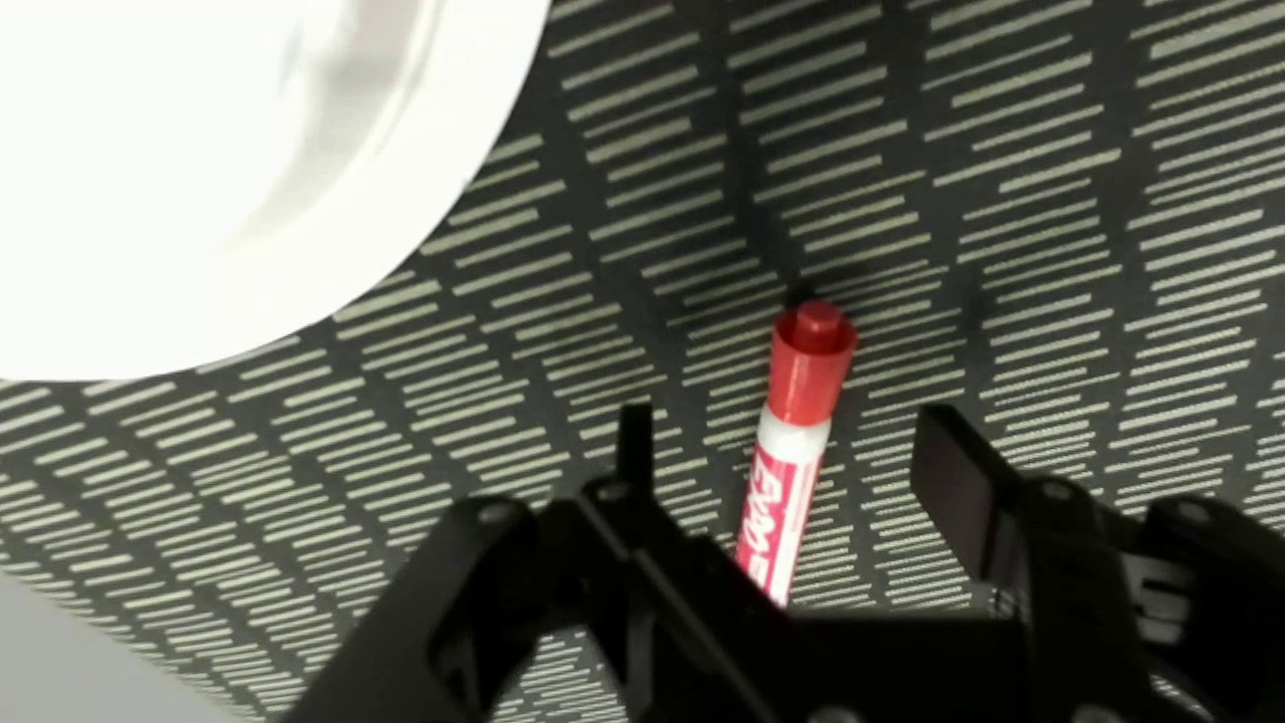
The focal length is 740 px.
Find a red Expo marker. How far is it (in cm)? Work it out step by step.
Location: (790, 457)
Endpoints: (757, 439), (823, 457)
Span in the image = sqrt((823 - 757)^2 + (457 - 439)^2) = 68 px
Physical span ≈ 1.6 cm
Depth = focal length * physical span / span in the image = 740 * 1.6 / 68 = 17.4 cm
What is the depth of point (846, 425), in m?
0.192
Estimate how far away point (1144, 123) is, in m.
0.140
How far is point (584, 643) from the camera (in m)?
0.261
